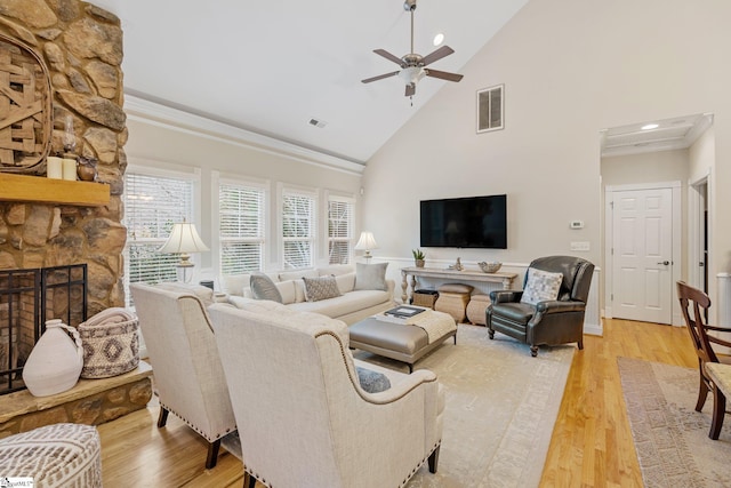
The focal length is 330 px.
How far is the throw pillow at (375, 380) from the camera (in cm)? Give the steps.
Endpoints: (357, 375), (390, 386)
True size ≈ 16.6 cm
Size in the image = √((390 − 357)² + (386 − 375)²) = 35 px
Depth = focal length × true size / size in the image = 330 × 16.6 / 35 = 156.5 cm
